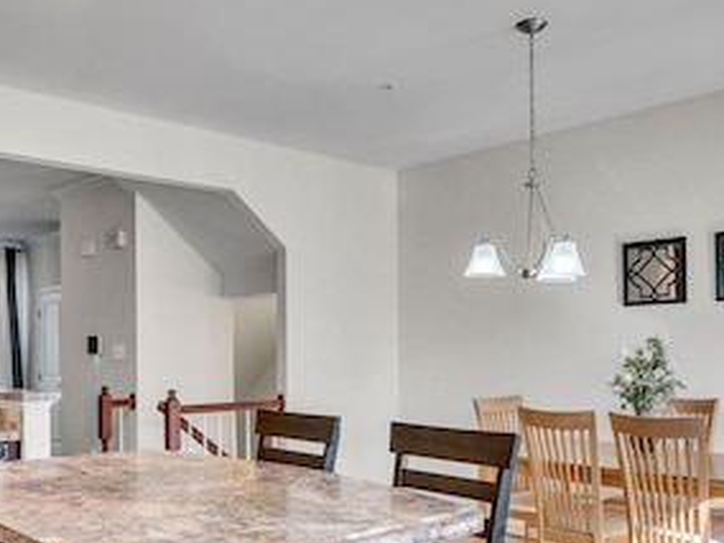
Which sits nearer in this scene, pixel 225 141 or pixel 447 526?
pixel 447 526

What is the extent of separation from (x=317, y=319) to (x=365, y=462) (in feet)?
3.86

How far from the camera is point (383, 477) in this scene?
592 cm

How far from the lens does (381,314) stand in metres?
6.06

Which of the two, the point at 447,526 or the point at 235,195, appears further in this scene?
the point at 235,195

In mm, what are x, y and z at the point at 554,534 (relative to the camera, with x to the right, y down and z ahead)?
(909, 1248, 3653)

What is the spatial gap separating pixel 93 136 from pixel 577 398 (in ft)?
10.9

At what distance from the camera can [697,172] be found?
458 centimetres

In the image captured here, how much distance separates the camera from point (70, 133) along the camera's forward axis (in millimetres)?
4408

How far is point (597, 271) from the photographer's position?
4952mm

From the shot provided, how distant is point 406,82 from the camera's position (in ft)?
14.0

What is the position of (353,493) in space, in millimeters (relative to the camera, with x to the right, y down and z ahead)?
(-22, 528, 1817)

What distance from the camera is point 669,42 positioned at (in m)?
3.79

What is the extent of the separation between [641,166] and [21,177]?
4.51 metres

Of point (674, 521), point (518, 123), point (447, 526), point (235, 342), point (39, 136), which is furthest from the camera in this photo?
point (235, 342)

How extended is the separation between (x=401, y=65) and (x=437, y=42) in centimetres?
31

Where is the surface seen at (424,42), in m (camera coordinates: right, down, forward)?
(0.28, -1.04, 3.75)

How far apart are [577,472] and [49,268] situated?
23.6 ft

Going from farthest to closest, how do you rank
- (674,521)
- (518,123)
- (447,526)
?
(518,123) > (674,521) > (447,526)

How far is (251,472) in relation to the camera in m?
2.15

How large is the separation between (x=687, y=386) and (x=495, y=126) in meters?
1.95

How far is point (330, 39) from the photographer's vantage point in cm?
369
